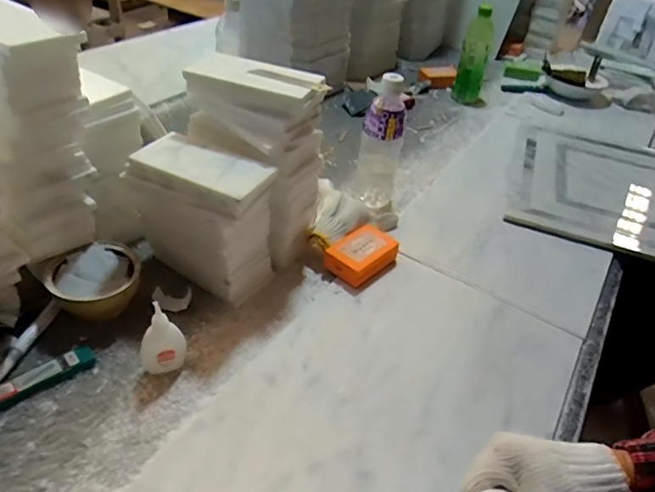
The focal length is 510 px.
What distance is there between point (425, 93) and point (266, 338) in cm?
91.6

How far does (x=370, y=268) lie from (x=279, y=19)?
677 mm

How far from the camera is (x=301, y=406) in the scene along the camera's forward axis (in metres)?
0.514

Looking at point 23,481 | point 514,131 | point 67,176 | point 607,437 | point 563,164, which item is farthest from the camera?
point 607,437

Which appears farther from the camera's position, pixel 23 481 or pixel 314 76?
pixel 314 76

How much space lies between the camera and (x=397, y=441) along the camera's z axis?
49.1 cm

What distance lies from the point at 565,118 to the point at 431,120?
0.301 meters

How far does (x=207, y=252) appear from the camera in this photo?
58.9 cm

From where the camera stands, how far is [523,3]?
1.867 meters

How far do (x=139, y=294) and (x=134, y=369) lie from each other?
10.2 cm

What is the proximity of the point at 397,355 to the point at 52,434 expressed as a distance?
1.162 feet

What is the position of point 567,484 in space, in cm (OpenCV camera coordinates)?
(16.8, 16.8, 35.7)

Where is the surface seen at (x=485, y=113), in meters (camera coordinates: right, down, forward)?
(0.387, -0.324, 1.240)

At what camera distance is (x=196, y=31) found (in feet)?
3.877

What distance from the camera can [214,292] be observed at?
0.635 m

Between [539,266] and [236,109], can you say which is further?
[539,266]

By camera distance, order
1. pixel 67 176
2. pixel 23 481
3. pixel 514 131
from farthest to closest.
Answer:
pixel 514 131 → pixel 67 176 → pixel 23 481

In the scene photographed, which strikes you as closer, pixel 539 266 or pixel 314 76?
pixel 314 76

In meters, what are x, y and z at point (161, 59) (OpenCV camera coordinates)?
(-0.397, -0.445, 1.213)

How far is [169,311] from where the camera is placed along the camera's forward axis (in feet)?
1.999

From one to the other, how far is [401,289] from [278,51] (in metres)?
0.688

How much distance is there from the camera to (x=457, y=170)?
94.3cm

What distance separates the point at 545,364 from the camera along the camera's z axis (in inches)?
23.31
